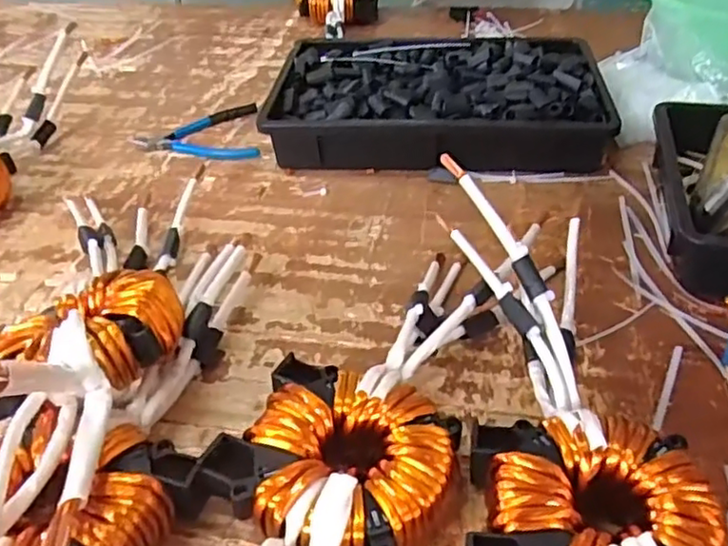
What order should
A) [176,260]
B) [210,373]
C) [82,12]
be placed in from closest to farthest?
[210,373], [176,260], [82,12]

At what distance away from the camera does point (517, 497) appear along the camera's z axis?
35.0cm

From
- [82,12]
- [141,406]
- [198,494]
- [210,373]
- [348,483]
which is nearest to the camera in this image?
[348,483]

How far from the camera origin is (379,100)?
67.2 centimetres

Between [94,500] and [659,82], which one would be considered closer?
[94,500]

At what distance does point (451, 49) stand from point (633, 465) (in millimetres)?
581

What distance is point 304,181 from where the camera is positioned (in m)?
0.687

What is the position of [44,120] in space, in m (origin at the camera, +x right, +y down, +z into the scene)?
(-0.360, -0.172, 0.747)

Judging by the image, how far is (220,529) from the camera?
39.9 cm

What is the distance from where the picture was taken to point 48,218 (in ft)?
2.131

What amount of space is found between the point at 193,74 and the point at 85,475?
2.204ft

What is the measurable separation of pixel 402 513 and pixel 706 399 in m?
0.243

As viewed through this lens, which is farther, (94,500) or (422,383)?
(422,383)

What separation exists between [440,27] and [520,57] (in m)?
0.297

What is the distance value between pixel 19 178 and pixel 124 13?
52.1cm

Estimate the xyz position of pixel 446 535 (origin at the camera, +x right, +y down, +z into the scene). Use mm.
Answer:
(49, 155, 381)

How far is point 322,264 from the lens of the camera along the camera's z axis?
0.581 m

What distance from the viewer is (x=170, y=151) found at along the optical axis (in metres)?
0.742

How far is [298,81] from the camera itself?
746 mm

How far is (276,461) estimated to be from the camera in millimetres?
372

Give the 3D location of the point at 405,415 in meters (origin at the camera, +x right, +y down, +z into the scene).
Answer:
(0.026, 0.087, 0.395)

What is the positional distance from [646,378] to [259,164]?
1.497 feet

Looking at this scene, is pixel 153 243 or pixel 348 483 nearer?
pixel 348 483
